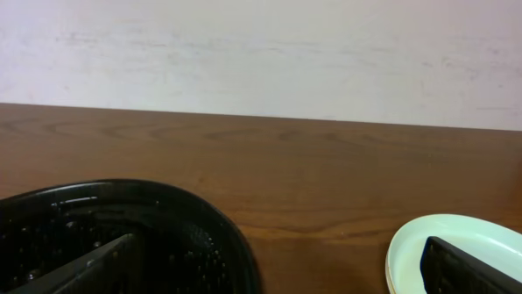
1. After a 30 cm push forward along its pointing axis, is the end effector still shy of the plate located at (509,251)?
No
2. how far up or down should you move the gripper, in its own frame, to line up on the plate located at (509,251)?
14.5 cm down
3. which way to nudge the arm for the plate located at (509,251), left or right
Right
